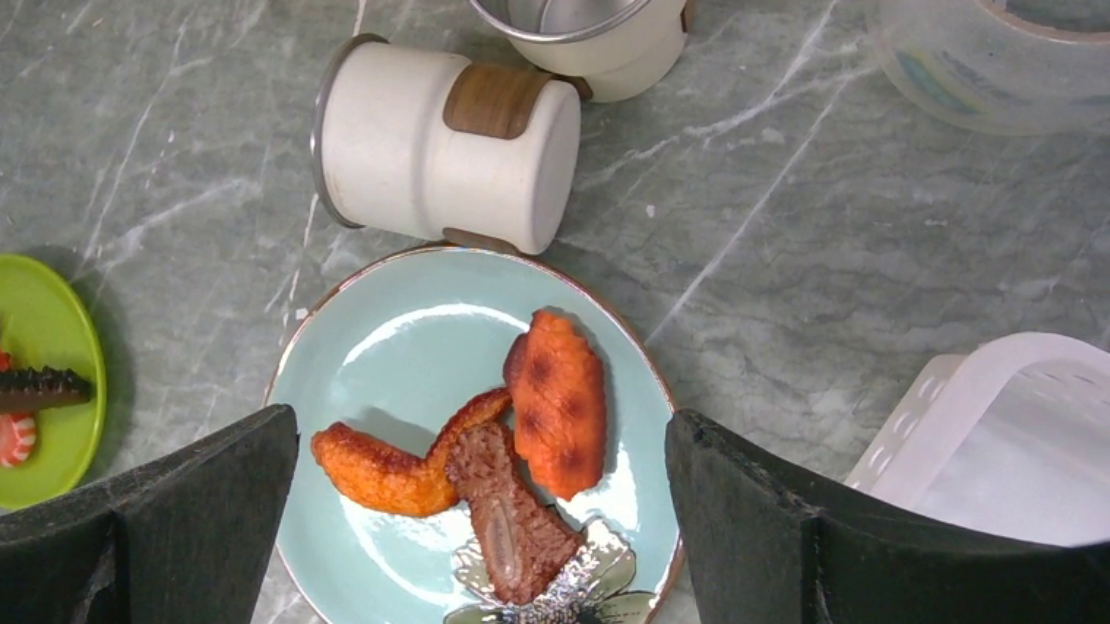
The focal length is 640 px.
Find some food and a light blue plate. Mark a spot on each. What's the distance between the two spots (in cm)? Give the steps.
Food: pixel (530, 541), depth ≈ 26.7 cm
Light blue plate: pixel (395, 349), depth ≈ 29.4 cm
Gap across the image ≈ 10.1 cm
Depth gap = 29.4 - 26.7 = 2.7 cm
Total distance = sqrt(gap across the image^2 + depth gap^2) = sqrt(10.1^2 + 2.7^2) = 10.5 cm
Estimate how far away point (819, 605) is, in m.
0.076
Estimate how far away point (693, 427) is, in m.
0.126
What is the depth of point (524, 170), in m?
0.215
